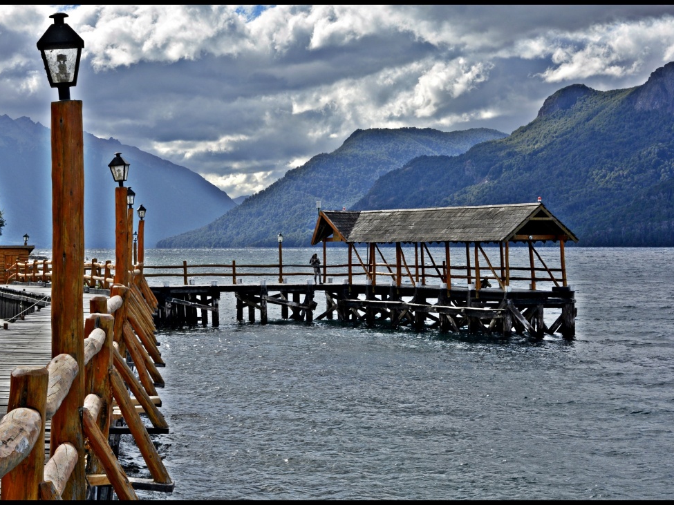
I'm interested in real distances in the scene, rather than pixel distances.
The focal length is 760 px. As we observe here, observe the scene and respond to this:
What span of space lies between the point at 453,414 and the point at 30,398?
573 inches

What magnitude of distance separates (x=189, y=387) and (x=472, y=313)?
13.1 metres

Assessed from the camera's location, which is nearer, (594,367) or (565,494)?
(565,494)

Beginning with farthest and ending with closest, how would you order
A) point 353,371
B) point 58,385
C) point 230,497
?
1. point 353,371
2. point 230,497
3. point 58,385

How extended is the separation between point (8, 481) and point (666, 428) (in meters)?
15.6

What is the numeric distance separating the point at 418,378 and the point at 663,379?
7452mm

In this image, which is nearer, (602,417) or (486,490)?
(486,490)

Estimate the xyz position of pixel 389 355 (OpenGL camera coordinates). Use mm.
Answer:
(1860, -3640, -26861)

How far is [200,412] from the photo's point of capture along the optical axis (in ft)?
59.2

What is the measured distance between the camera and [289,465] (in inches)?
542

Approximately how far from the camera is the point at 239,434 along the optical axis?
1597 centimetres

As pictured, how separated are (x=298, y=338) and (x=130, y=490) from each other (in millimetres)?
24657

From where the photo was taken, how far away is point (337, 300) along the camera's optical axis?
3846cm

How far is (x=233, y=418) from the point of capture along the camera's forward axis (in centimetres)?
1741

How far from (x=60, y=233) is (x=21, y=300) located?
21.4 meters

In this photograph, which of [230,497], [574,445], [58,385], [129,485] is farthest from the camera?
[574,445]

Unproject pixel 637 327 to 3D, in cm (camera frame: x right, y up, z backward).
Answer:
(1505, -378, -3776)

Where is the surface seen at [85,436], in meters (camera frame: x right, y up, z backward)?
(-1.99, -1.46, -6.10)

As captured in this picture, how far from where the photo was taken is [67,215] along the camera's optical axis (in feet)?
19.6

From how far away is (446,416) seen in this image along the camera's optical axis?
686 inches

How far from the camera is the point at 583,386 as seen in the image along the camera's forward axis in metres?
21.2

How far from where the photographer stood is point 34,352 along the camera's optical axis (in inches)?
481

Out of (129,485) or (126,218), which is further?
(126,218)
